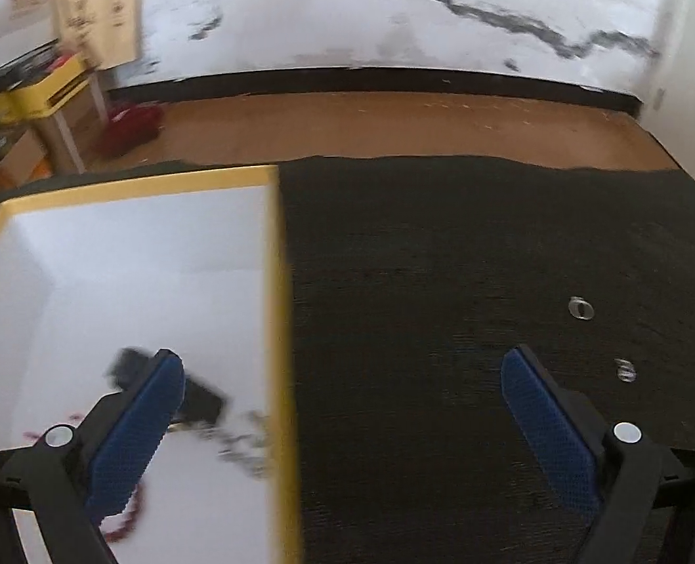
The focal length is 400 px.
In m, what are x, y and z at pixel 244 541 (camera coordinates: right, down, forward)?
(-0.062, 0.165, 0.209)

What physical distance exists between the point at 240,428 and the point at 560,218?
1.226 ft

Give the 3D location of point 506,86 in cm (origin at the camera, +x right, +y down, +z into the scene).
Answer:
(67.9, -80.1, 144.9)

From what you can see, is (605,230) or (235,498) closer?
(235,498)

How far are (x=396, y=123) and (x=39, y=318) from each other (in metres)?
1.278

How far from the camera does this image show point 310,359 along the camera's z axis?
29.5 cm

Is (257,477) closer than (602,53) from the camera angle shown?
Yes

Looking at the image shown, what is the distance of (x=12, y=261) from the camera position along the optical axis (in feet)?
0.827

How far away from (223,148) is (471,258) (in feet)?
3.607

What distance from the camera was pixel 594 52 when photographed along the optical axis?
1300 mm

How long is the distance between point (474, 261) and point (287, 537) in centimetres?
27.9

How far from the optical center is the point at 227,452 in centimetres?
24.5

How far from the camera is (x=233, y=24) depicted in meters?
1.218

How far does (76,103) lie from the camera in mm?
1009

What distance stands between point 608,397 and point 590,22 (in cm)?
169.7

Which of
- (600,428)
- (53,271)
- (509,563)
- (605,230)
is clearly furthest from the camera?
(605,230)

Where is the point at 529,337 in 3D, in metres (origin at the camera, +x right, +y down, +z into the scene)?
(0.149, 0.048, 0.305)

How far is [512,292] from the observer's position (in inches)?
13.13

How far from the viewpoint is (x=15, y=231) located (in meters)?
0.255

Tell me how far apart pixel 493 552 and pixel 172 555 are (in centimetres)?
20.2

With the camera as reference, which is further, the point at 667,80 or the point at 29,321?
the point at 667,80

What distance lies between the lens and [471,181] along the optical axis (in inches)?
16.79

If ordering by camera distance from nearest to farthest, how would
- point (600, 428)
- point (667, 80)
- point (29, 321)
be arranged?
1. point (600, 428)
2. point (29, 321)
3. point (667, 80)
